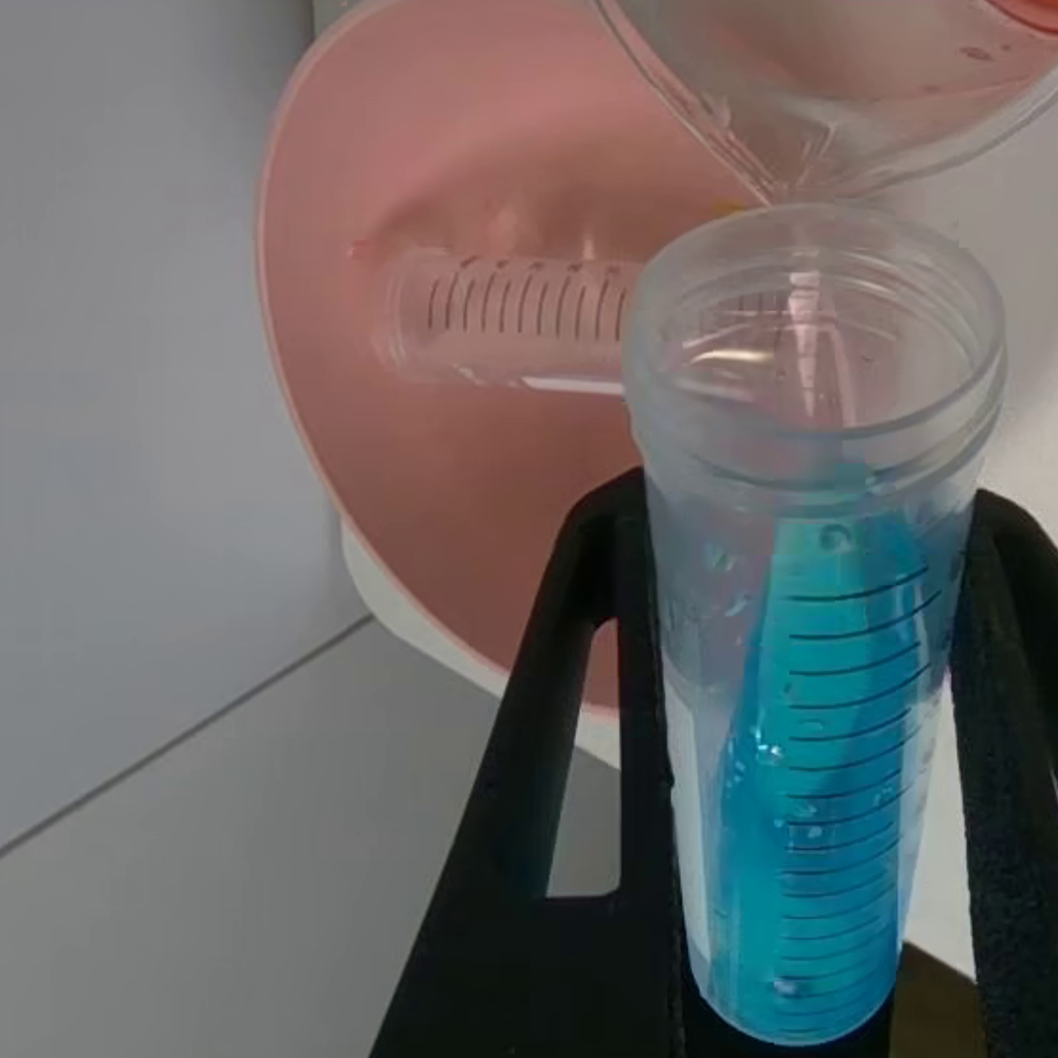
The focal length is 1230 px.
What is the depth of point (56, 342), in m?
0.305
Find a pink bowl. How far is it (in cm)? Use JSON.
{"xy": [427, 454], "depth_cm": 30.0}
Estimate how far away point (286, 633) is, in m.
0.427
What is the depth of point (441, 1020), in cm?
7.2
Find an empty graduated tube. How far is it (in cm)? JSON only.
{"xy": [504, 313], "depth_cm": 26.6}
